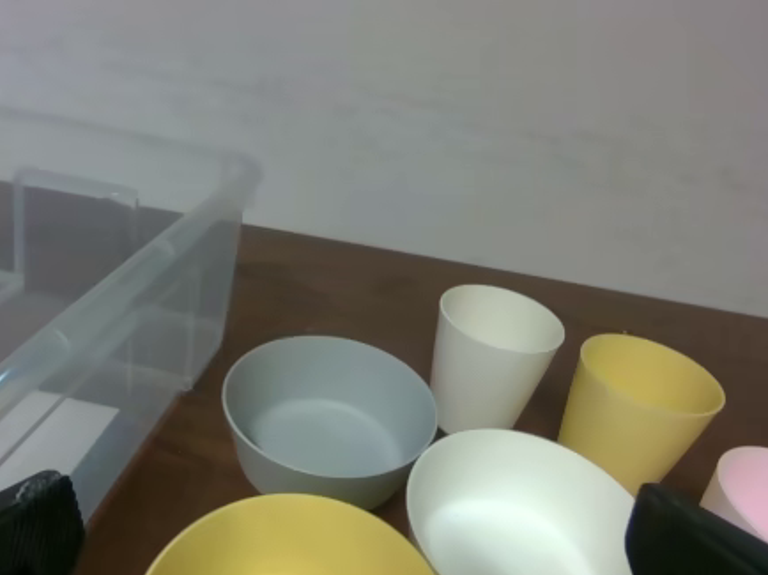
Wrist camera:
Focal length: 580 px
Would moving the gripper 140 millimetres in its pointing direction leave it still before the white bowl seen at (517, 506)? Answer: yep
Please estimate how far the yellow bowl seen at (289, 567) lies ahead of the gripper tips along its pointing axis. (Unit: mm) Just the number. Answer: 119
Relative to my fingertips, how far to the side is the yellow bowl seen at (289, 567)? (Unit: mm) Just the number. Use signs: + is left. Answer: +26
Say whether the arm needs to shift left or right to align with the yellow cup seen at (639, 421). Answer: right
left/right distance from the fingertips to the grey bowl seen at (328, 404)
(Unit: mm) Just the number. Count left as positive. Answer: +13
